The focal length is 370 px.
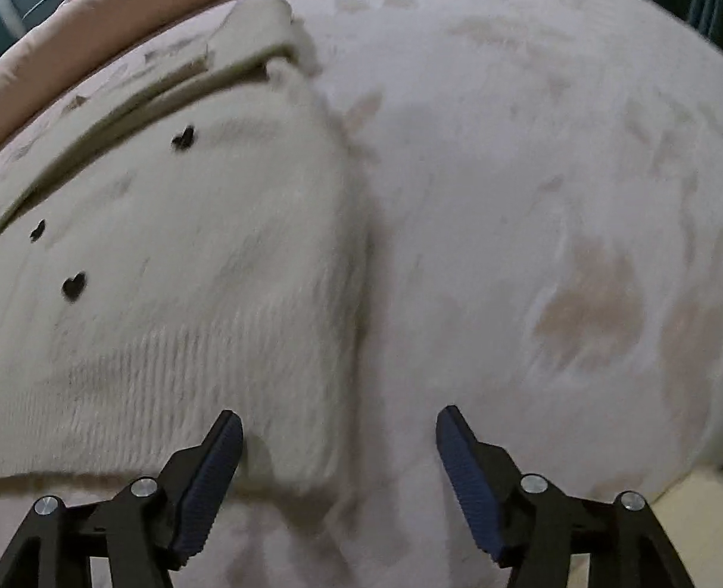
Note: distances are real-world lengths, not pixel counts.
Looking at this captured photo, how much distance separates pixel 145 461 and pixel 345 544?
9.0cm

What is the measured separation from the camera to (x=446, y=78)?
0.229m

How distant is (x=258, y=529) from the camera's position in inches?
4.38

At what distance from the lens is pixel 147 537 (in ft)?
0.169

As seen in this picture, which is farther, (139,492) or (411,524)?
(411,524)

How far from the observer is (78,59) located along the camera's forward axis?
0.467 meters

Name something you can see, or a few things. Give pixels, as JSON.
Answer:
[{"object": "fluffy cream rug", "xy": [707, 532]}]

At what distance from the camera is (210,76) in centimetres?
24.4

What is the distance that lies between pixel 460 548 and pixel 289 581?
0.062 metres

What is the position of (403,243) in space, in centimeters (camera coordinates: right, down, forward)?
(1.9, -2.3, 16.2)

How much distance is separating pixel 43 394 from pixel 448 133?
28.7cm

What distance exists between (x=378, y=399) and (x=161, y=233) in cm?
14.8

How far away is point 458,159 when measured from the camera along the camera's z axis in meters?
0.184

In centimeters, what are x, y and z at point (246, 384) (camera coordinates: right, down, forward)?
(-4.4, 3.5, 13.3)

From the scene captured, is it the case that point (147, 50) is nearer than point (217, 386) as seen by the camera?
No

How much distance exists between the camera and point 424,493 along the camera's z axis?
111 mm

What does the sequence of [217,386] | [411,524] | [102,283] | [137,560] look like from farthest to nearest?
[102,283]
[217,386]
[411,524]
[137,560]

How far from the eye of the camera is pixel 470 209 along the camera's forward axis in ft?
0.546
